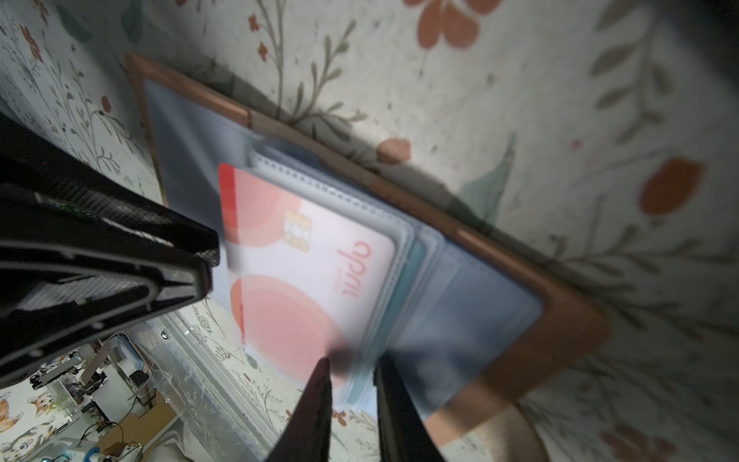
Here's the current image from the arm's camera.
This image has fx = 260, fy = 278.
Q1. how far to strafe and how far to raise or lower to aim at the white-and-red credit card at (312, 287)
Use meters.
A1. Left by 0.013 meters, then up by 0.034 meters.

